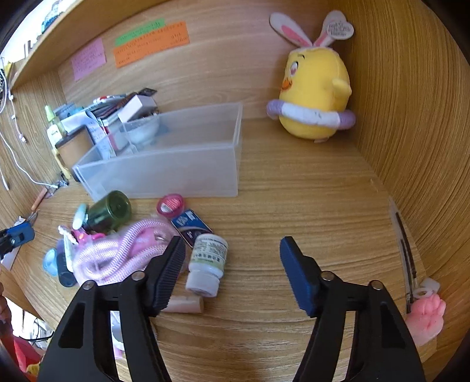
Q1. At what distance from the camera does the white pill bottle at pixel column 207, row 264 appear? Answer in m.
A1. 0.133

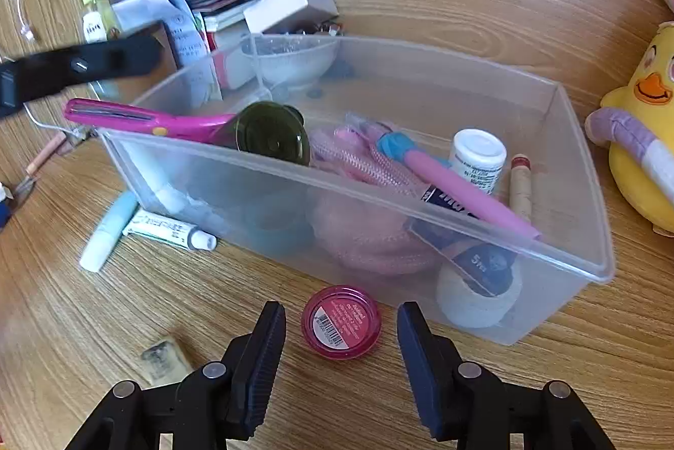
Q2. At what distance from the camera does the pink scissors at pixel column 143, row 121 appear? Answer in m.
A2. 0.143

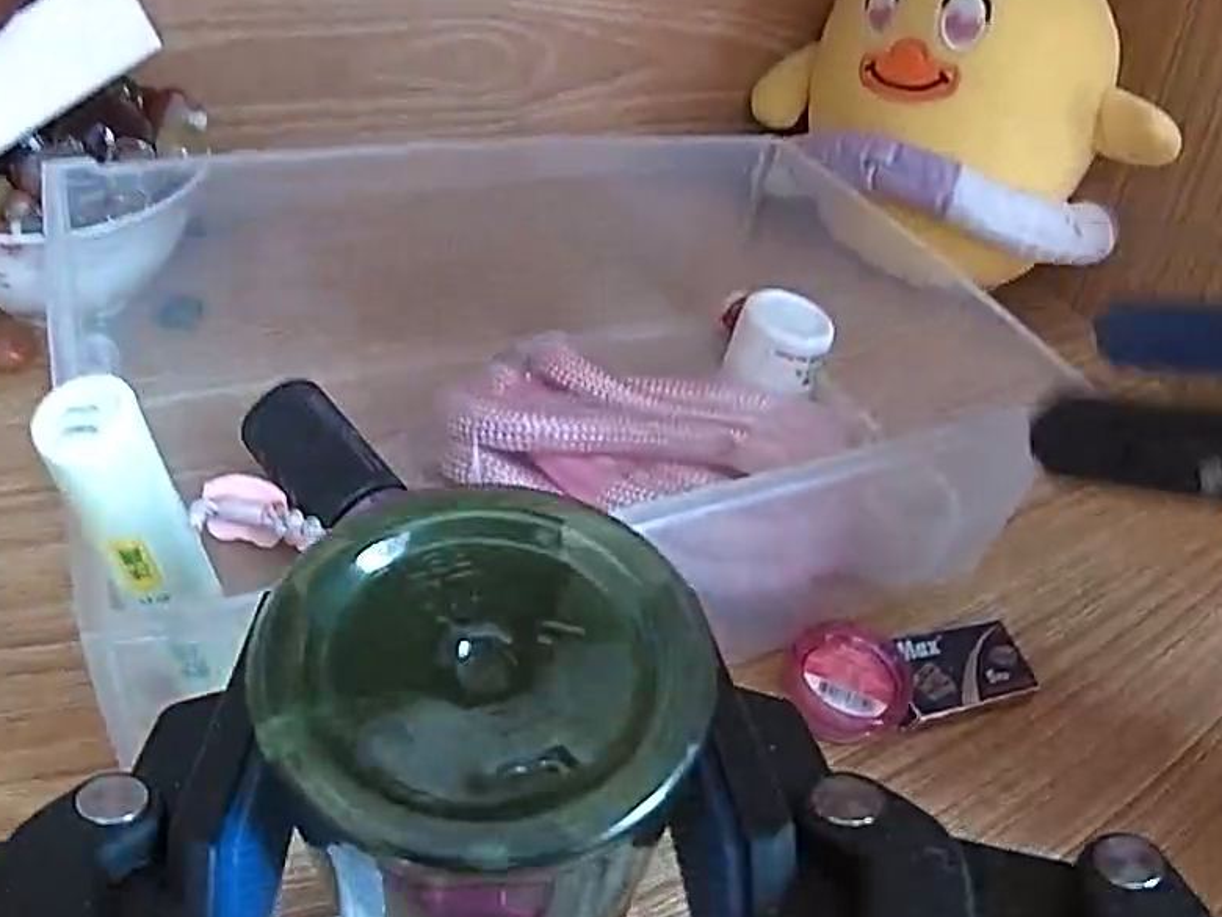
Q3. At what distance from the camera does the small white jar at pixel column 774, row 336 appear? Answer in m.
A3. 0.272

